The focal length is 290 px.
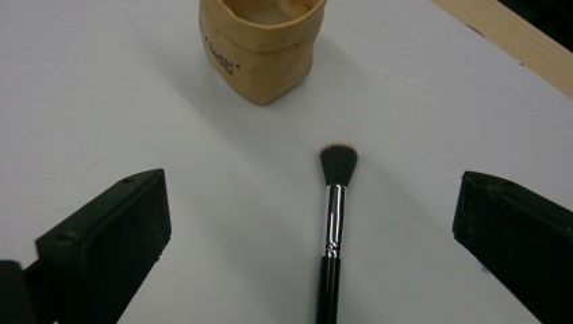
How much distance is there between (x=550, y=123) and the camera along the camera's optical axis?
243mm

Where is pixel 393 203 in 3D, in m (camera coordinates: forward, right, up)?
(0.204, 0.075, -0.029)

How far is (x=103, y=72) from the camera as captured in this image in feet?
0.730

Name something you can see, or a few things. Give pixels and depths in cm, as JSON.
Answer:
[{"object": "pot", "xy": [261, 46], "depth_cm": 16.4}, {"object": "brush", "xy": [331, 228], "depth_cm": 18.6}]

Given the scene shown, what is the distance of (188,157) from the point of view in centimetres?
20.3

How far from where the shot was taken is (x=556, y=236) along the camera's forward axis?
0.061 m

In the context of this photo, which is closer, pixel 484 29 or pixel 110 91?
pixel 110 91

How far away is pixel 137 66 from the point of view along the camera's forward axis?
0.746ft

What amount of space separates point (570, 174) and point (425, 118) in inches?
4.67

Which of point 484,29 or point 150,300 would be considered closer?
point 150,300

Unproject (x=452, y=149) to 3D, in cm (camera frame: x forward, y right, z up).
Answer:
(22.5, 12.8, 1.0)

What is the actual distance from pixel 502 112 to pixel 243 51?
21.7 centimetres

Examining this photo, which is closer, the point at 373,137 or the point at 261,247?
the point at 261,247

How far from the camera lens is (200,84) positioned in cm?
22.7

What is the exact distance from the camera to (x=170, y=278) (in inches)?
6.80

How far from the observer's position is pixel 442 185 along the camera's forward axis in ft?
0.697

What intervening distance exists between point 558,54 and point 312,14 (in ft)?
0.969

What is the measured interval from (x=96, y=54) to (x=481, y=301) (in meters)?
0.325
